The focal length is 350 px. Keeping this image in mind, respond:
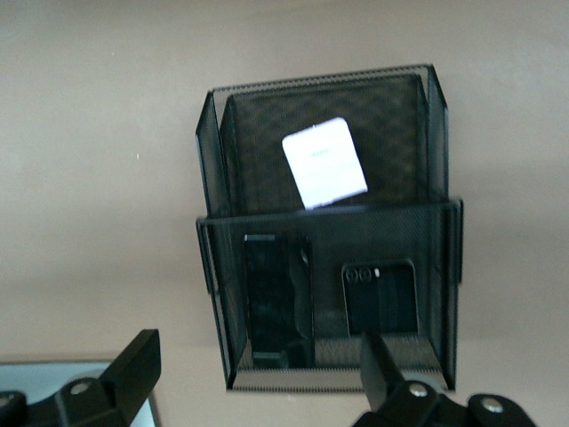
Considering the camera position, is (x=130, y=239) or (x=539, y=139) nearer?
(x=539, y=139)

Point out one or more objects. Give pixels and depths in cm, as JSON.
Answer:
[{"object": "basket", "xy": [320, 213], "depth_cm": 33.1}, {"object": "squarish black phone", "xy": [380, 298], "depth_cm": 34.8}]

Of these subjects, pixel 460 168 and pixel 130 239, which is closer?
pixel 460 168

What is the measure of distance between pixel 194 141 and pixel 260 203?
12.5cm

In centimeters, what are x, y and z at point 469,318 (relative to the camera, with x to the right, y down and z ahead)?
(26.2, 14.9, 48.9)

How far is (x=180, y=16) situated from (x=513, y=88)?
0.427 metres

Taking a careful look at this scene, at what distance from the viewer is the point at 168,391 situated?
0.589 metres

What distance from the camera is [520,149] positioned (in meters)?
0.428

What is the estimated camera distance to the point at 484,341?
494mm

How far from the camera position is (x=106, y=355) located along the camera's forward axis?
587 millimetres

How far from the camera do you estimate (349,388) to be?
1.207 ft

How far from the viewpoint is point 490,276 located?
1.543 ft

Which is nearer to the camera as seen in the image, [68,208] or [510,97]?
[510,97]

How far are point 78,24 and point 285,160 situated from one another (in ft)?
1.100

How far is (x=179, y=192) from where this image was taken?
500mm

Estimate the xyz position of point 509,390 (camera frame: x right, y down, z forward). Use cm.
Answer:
(33.3, 26.2, 50.8)

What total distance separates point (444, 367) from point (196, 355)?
37.9 centimetres

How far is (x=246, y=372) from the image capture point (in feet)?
1.320
